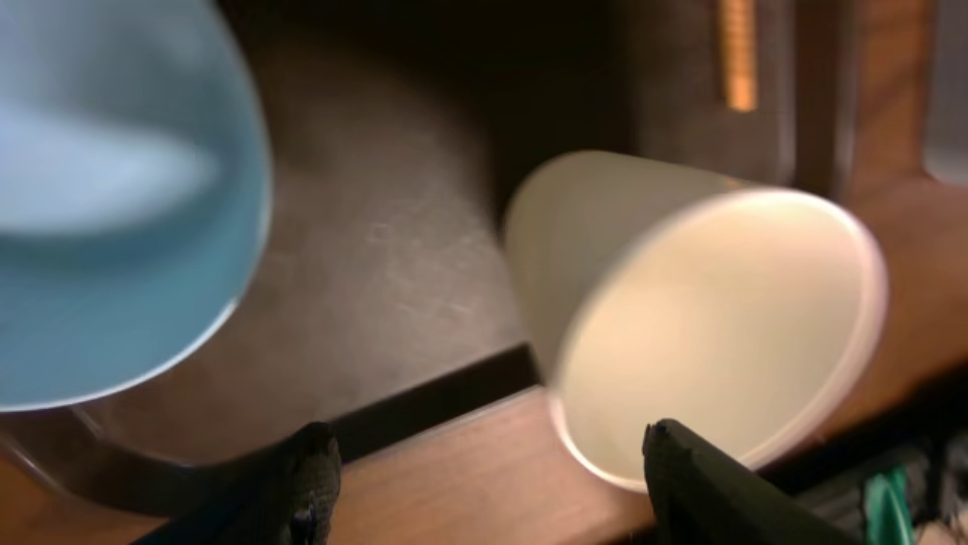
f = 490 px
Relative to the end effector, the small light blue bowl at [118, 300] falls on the left.
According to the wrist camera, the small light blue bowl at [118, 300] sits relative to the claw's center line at 4 mm up.
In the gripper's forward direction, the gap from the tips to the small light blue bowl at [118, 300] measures 51 mm.
